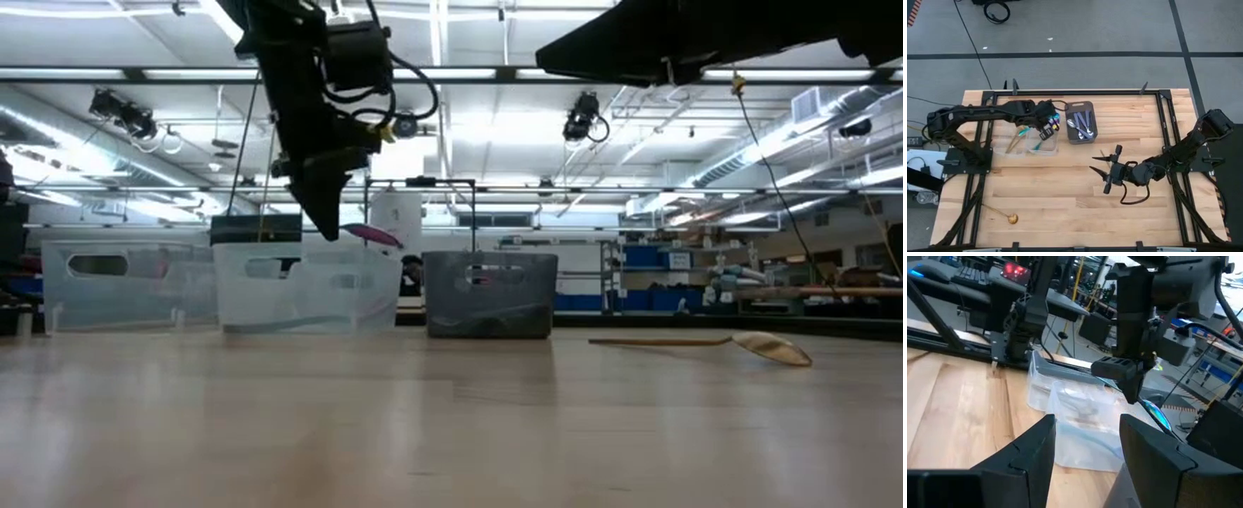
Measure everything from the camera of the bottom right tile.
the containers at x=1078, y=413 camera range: 500 millimetres
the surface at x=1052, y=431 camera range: 89 millimetres
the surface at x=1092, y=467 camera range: 376 millimetres
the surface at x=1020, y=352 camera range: 583 millimetres
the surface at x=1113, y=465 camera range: 400 millimetres
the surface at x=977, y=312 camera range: 929 millimetres
